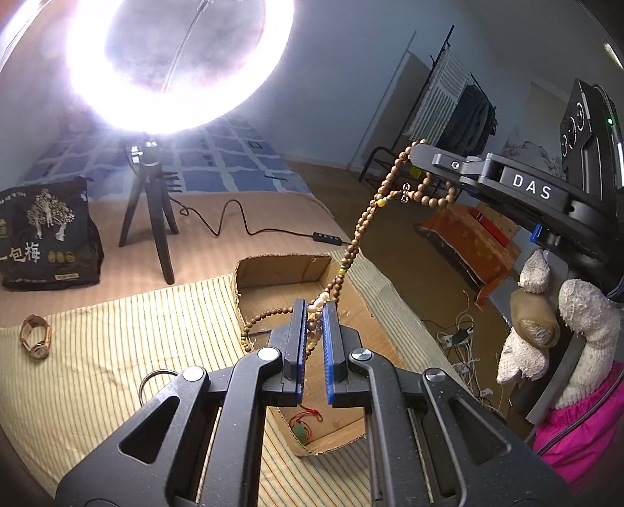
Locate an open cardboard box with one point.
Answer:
[273, 281]

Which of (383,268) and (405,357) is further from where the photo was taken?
(383,268)

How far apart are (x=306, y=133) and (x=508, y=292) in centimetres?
211.5

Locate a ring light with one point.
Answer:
(176,66)

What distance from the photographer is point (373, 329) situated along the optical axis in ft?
1.04

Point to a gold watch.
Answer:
[36,341]

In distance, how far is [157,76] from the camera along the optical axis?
0.17m

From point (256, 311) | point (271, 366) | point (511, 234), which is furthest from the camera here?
point (511, 234)

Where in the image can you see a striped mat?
(117,351)

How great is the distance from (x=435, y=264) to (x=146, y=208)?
4.878ft

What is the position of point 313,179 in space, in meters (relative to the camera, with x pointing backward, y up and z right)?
(-1.662, 0.477, 0.004)

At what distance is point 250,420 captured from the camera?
1.88 inches

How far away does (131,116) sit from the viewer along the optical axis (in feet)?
0.57

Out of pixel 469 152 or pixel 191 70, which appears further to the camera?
pixel 469 152

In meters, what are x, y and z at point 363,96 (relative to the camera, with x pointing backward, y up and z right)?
(-1.634, 1.210, 0.407)

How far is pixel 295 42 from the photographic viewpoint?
3.708 feet

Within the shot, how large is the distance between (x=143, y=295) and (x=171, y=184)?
346mm

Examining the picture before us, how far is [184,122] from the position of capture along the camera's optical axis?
0.23 metres

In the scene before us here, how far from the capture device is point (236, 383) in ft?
0.20

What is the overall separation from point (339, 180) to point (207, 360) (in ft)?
5.72

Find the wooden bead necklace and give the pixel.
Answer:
(363,230)

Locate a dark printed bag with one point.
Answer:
(47, 238)

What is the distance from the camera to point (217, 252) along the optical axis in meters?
0.39
